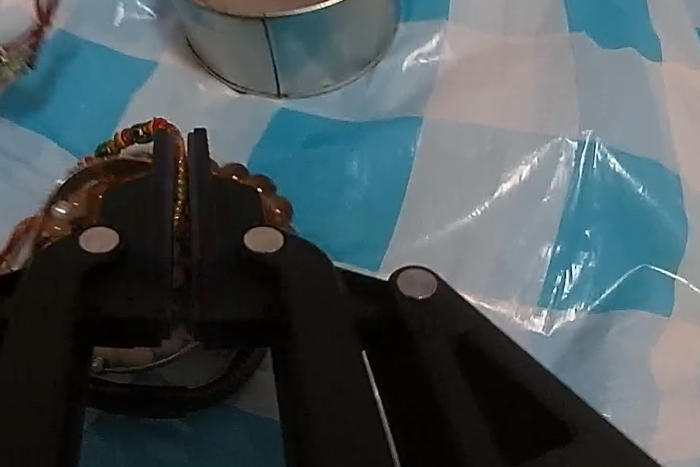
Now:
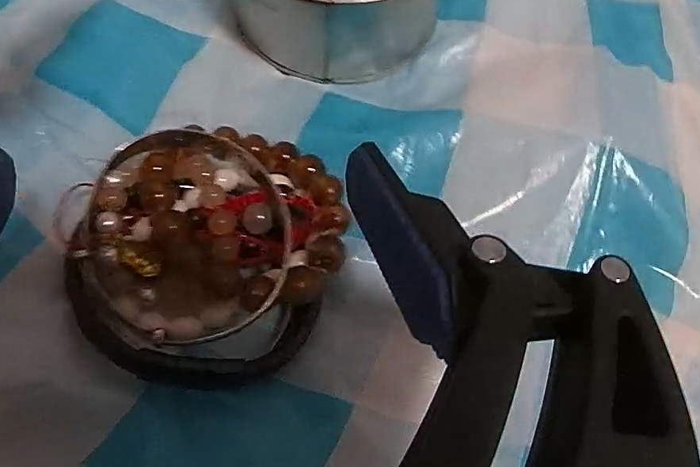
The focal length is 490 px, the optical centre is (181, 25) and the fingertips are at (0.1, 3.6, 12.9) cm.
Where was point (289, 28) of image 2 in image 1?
[233, 46]
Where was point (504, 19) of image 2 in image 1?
[471, 14]
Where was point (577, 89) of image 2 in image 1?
[553, 81]
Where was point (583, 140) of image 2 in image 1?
[557, 137]
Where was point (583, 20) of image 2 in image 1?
[559, 6]
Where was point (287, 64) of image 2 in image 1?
[240, 82]
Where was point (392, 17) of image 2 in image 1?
[342, 25]
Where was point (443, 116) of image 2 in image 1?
[401, 124]
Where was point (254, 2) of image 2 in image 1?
[197, 22]
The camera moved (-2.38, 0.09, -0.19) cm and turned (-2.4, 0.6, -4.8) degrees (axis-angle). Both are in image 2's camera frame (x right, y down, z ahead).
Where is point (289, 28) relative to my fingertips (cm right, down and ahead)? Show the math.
Same point in image 1: (233, 46)
Lens distortion: small
With the camera's turn undone = (233, 46) rotated by (2.4, -0.6, 4.8) degrees = (227, 30)
Shift in x = 227 − 289 = -62 px
Pixels from centre = 227 − 181 = 46 px
Depth = (focal length × move right − pixels from centre × move ahead) / shift = (490 × (-2.38) − 46 × (-0.19)) / (-62) = (-1166.2 − (-8.74)) / (-62) = -1157.46 / (-62) = 18.7 cm
Right of the camera = (x − centre x) × depth / focal length = (289 − 181) × 18.7 / 490 = 4.1 cm
Down from the camera = (y − centre y) × depth / focal length = (28 − 25) × 18.7 / 490 = 0.1 cm
From the fingertips = (right, down, depth) − fingertips = (4.1, 0.1, 18.7) − (0.1, 3.6, 12.9) = (4.0, -3.5, 5.8) cm
Is that point where the fingertips would close? no
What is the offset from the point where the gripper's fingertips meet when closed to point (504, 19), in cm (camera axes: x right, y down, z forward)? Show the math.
Same point in image 1: (471, 14)
Lens distortion: too large to triangulate
Depth ≈ 18.6 cm
Right of the camera ≈ 14.6 cm
Down from the camera ≈ -0.3 cm
From the fingertips = (right, down, depth) − fingertips = (14.6, -0.3, 18.6) − (0.1, 3.6, 12.9) = (14.5, -3.9, 5.7) cm
Is that point where the fingertips would close? no
